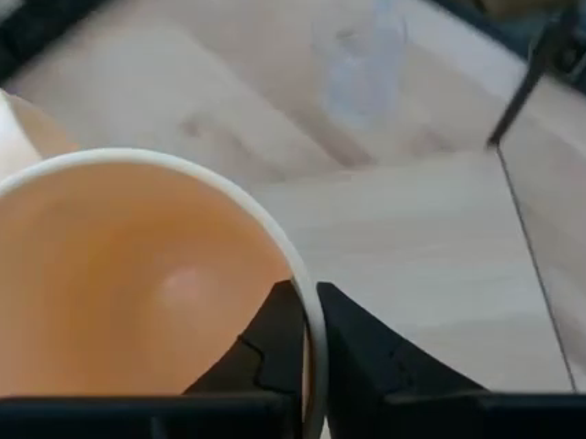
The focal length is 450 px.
### how far is it the spot at (x=0, y=196) to the spot at (x=417, y=72)
(Unit: cm)
39.8 centimetres

### In this picture, how far from the camera is the spot at (x=375, y=168)? (Unit: cm)
34.5 centimetres

### What depth does the camera see the spot at (x=110, y=257) at? (Unit: cm)
13.3 centimetres

### Roughly how far is the spot at (x=316, y=18) from the spot at (x=110, y=257) in the actual scene? (Unit: cm)
40.7 centimetres

### I'd like the distance from the camera to the spot at (x=316, y=18). (Unit: cm)
46.6 centimetres

### So is the spot at (x=508, y=372) further from the camera than 70 centimetres, would you say? (Y/N)
N

